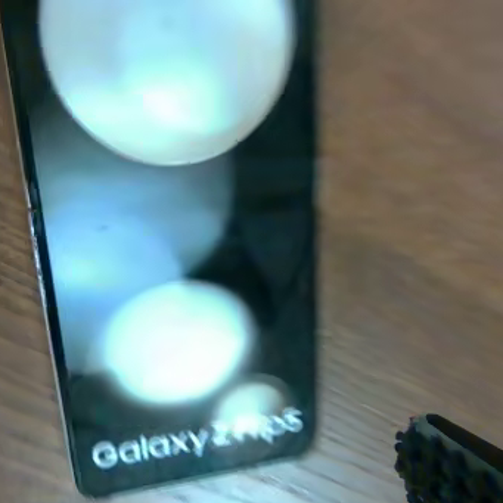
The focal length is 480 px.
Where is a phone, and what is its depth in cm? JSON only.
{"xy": [168, 152], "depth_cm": 10.9}
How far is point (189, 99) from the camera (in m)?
0.107
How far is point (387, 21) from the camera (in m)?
0.120
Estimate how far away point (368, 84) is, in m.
0.124
